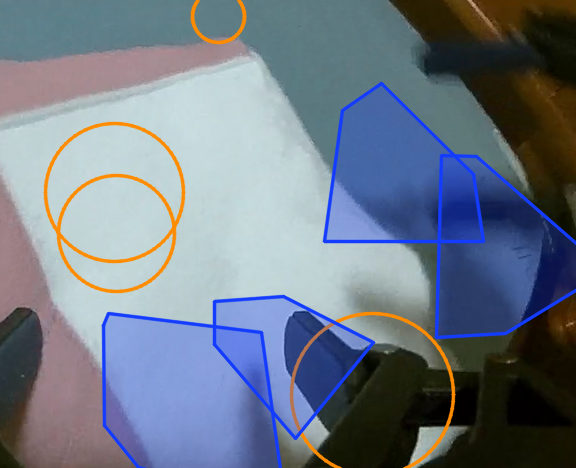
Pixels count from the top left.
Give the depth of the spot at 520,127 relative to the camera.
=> 57.9 cm
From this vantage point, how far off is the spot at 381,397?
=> 9.3 cm
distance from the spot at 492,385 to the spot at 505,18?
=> 55.4 cm
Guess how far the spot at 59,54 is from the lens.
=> 26.2 cm
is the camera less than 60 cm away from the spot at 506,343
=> yes
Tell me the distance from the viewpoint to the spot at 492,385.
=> 9.3 cm
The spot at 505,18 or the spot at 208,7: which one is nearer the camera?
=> the spot at 208,7
